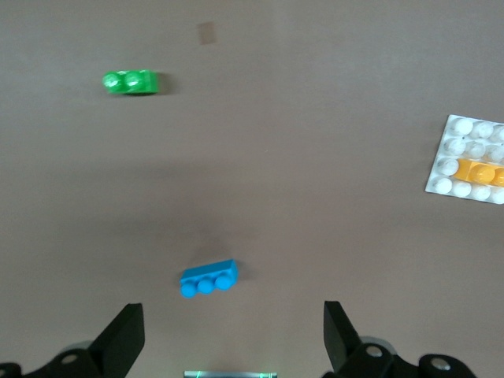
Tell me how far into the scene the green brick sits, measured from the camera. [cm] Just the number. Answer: 44.9
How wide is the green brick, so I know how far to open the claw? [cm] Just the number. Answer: 3.2
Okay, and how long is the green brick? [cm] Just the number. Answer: 7.8
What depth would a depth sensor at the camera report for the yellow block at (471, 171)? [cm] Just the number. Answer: 47.5
